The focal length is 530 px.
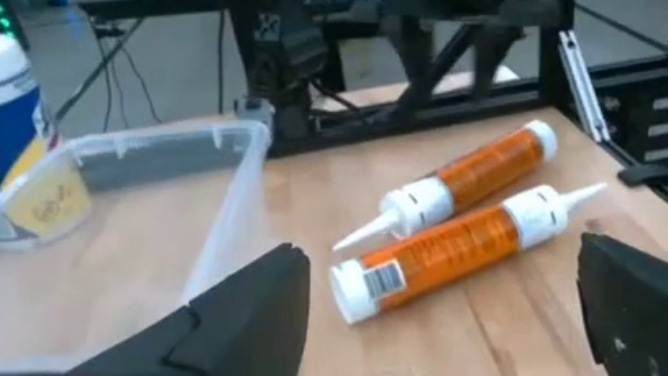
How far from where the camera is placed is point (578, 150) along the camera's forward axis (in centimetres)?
60.9

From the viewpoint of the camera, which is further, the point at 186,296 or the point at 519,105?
the point at 519,105

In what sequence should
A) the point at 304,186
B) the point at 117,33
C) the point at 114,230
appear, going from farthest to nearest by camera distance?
the point at 117,33 > the point at 304,186 > the point at 114,230

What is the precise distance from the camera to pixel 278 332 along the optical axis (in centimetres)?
8.6

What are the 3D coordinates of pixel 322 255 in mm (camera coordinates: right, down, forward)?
(-10, 65, 526)

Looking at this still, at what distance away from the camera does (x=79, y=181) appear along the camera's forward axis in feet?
1.591

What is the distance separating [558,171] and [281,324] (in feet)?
1.823

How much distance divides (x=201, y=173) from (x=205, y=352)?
0.431m

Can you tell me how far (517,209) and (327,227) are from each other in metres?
0.198

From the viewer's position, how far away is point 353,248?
52.6 cm

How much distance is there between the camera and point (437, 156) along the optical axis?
64.4 cm

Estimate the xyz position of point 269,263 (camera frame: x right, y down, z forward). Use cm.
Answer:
(-1.1, 1.3, 9.3)

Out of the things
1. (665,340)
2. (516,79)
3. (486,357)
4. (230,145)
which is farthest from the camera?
(516,79)

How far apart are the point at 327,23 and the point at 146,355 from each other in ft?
3.248

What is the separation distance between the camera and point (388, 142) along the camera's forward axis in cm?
69.7

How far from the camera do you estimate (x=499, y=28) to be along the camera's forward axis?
1.325 ft

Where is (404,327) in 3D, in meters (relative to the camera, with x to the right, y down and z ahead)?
(0.058, 0.112, 0.431)

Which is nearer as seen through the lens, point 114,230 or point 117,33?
point 114,230

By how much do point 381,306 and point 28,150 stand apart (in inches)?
15.80

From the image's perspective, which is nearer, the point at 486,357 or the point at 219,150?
the point at 486,357

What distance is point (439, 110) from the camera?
27.93 inches

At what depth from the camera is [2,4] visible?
4223 millimetres

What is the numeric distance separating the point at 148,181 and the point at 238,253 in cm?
16.2
